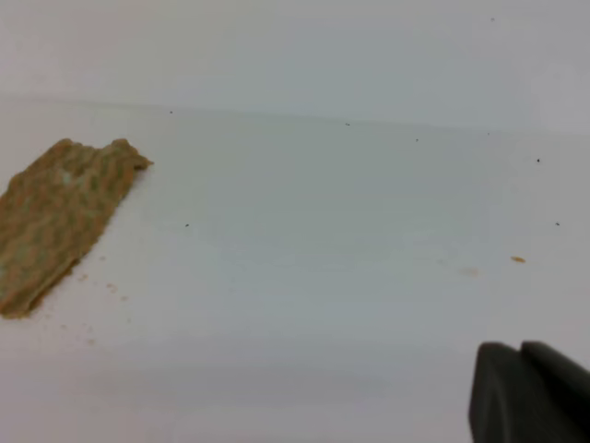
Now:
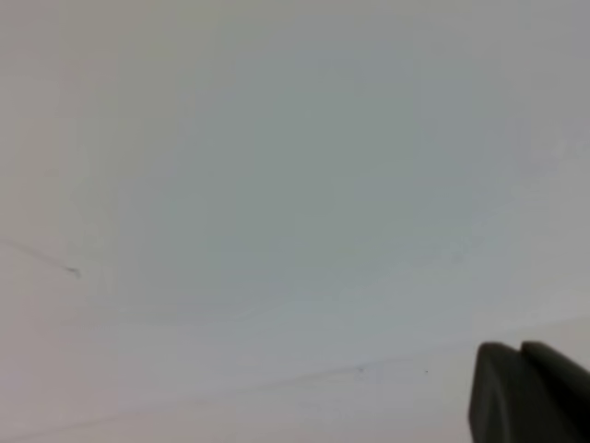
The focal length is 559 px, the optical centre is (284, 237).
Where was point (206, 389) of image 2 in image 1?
[197, 65]
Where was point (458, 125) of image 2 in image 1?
out of view
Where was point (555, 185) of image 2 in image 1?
out of view
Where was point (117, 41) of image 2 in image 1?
out of view
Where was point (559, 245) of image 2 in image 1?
out of view
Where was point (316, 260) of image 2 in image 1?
out of view
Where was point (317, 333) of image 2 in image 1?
[334, 30]
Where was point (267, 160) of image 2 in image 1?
out of view
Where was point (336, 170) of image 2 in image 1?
out of view
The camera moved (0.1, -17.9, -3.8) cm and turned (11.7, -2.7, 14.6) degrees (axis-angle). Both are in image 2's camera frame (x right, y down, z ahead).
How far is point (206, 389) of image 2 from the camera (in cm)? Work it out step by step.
Same point in image 1: (197, 65)
Lens distortion: small
Corrected for the turn = (197, 65) rotated by (-11.7, 2.7, -14.6) degrees = (202, 206)
Disparity in y = 206 - 389 = -183 px
Pixels from centre = 206 - 237 = -31 px
Depth = (focal length × move down - pixels from centre × move ahead) / disparity = (559 × (-17.9) - (-31) × (-3.8)) / (-183) = (-10006.1 - 117.8) / (-183) = -10123.9 / (-183) = 55.3 cm
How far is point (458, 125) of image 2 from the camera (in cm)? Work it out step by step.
Same point in image 1: out of view, so can't triangulate
Depth by eye ≈ 45.9 cm
